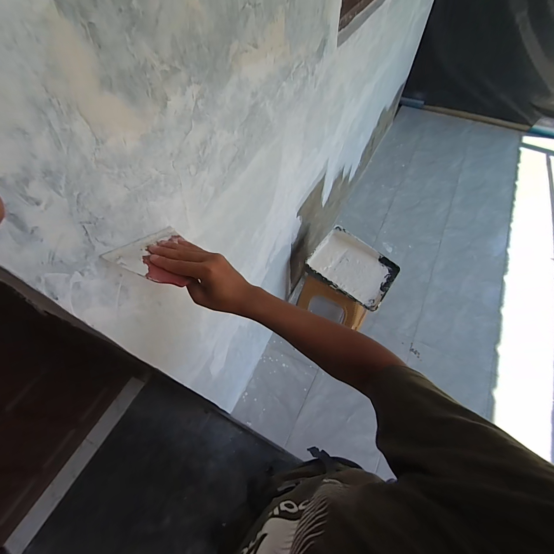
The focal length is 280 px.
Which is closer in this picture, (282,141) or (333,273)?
(282,141)

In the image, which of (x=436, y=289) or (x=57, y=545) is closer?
(x=57, y=545)

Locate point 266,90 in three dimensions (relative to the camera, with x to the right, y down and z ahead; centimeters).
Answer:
(-2.0, -36.9, 54.8)

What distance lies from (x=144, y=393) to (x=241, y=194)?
1244mm

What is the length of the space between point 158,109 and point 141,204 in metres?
0.124

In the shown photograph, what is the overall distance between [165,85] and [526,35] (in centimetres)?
245.0

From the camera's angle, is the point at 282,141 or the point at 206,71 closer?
the point at 206,71

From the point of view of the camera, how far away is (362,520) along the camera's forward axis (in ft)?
0.739

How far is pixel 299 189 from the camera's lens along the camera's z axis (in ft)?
3.230

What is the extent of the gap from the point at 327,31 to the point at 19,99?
27.81 inches

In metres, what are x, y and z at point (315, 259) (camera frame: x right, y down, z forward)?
(0.165, -0.077, 1.183)

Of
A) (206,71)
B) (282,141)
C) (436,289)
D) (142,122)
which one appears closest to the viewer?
(142,122)

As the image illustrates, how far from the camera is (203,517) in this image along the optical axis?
114.3 cm

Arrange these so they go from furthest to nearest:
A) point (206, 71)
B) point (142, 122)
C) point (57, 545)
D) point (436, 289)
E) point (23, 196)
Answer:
point (436, 289)
point (57, 545)
point (206, 71)
point (142, 122)
point (23, 196)

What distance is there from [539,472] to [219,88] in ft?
1.858

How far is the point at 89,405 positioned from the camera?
128.0cm

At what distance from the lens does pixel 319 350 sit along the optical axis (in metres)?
0.420

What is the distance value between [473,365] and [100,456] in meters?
1.867

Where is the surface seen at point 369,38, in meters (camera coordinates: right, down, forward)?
(0.314, -0.812, 0.943)

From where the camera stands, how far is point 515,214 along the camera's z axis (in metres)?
1.844

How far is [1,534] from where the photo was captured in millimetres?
1087

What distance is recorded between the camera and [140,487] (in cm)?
122.5

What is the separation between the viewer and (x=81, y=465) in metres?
1.262
